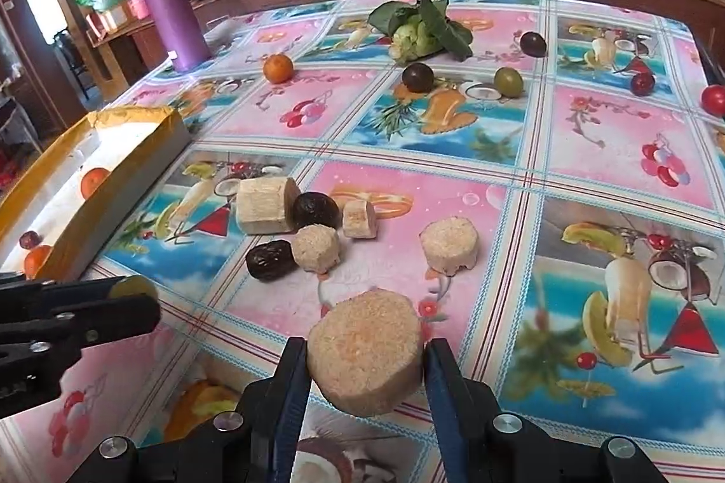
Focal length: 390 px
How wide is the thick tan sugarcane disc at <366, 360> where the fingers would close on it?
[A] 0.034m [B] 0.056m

A

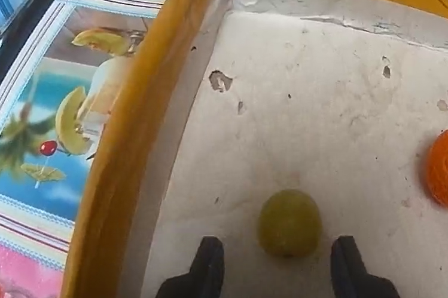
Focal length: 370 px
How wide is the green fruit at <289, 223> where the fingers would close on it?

0.024m

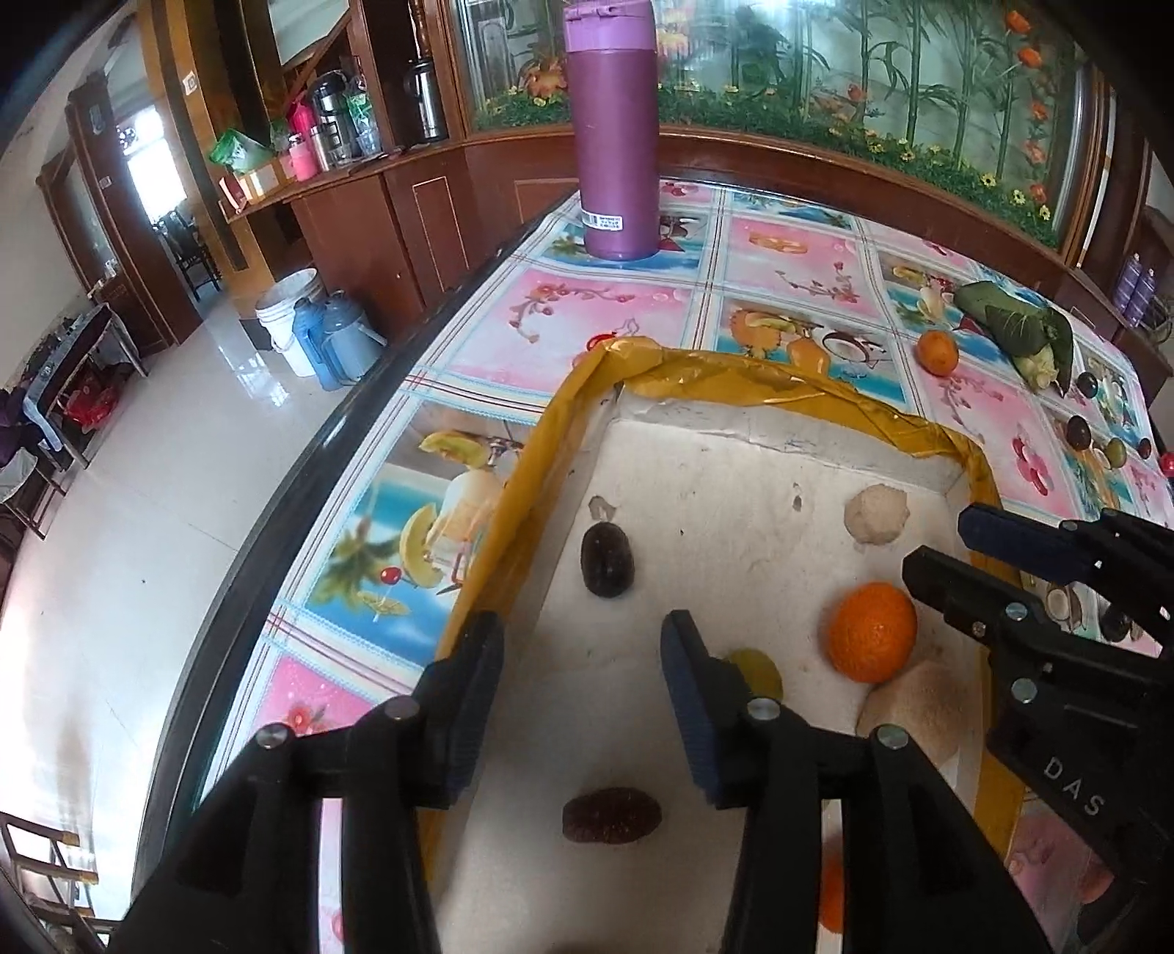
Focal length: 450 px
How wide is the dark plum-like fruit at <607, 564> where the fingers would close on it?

0.018m

